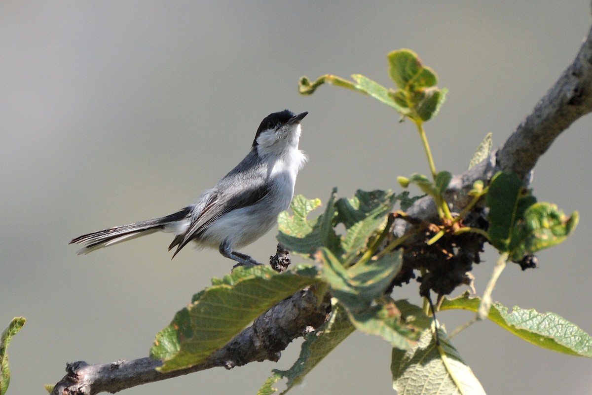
real length of the green leaf located at (225, 313) (cm)? close to 7.8 cm
real length of the leaf stem located at (491, 287) (cm)? close to 2.8 cm
Distance of the green leaf located at (225, 313) from the lens (cm)? I'd say 34.9 cm.
